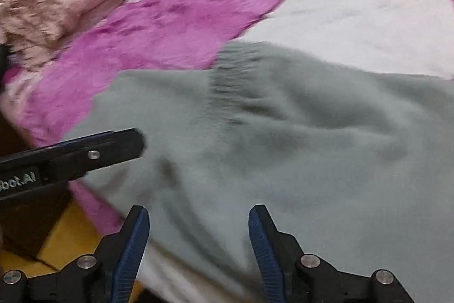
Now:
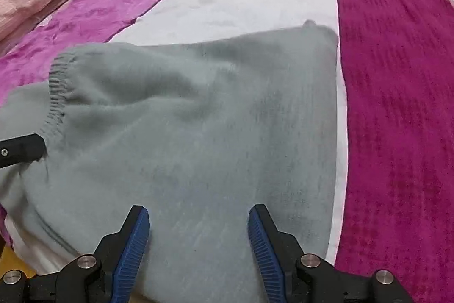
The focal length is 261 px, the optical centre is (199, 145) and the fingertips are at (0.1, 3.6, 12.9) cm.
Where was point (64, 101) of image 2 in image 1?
[239, 107]
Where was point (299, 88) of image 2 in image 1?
out of view
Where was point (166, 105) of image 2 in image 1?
[364, 139]
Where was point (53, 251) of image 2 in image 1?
[206, 276]
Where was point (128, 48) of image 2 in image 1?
[316, 61]
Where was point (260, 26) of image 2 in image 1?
[419, 61]
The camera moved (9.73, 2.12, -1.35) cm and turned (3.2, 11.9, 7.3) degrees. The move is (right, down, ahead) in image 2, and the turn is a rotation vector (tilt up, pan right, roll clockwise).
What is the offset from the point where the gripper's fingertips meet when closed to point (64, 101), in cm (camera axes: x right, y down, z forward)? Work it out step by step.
In image 1: (239, 107)
Lens distortion: too large to triangulate
Estimated depth ≈ 19.2 cm
Right of the camera ≈ -11.0 cm
Down from the camera ≈ -3.5 cm
From the fingertips = (right, down, depth) - fingertips = (-11.0, -3.5, 19.2) - (0.1, 3.6, 12.9) = (-11.1, -7.1, 6.3) cm
Would closing now pinch that exact spot? no
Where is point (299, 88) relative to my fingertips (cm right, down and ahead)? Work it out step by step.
In image 1: out of view, so can't triangulate
Estimated depth ≈ 13.8 cm
Right of the camera ≈ 5.7 cm
Down from the camera ≈ -3.2 cm
From the fingertips = (right, down, depth) - fingertips = (5.7, -3.2, 13.8) - (0.1, 3.6, 12.9) = (5.6, -6.8, 0.9) cm
Would closing now pinch that exact spot? no
